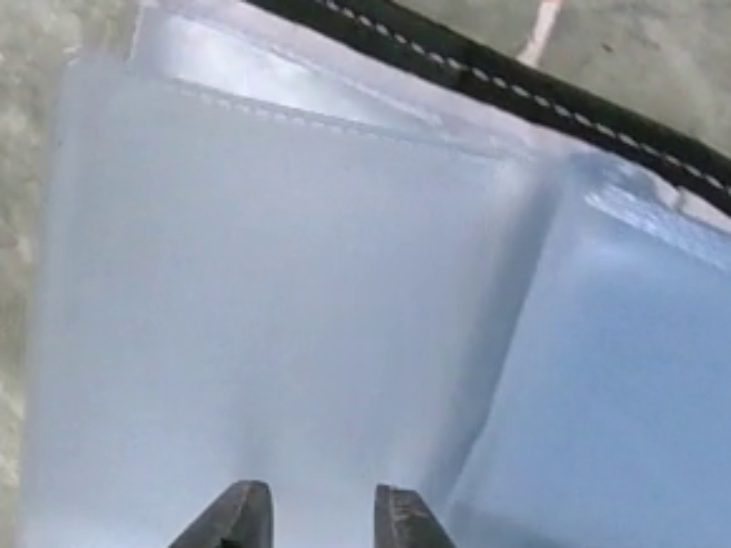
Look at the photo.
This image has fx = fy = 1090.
### Is point <317, 142> more remote from the camera than point <94, 363>?
No.

### Let me know the depth of point <179, 89>.
0.164 m.

### Would point <471, 237> be more than 0.3 m from the camera in this shot?
No.

### I want to know how far point <94, 363> is from point <179, 89>.
0.052 m.

